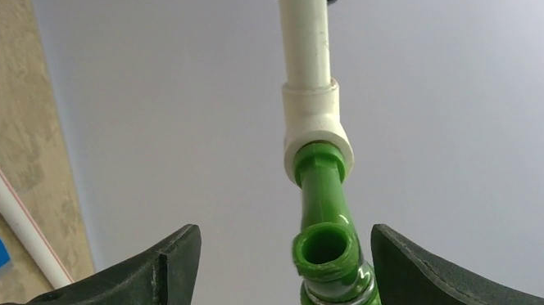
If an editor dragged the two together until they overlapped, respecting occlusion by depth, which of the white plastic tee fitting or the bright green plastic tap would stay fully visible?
The bright green plastic tap.
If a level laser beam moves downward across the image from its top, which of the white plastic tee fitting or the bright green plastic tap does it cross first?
The white plastic tee fitting.
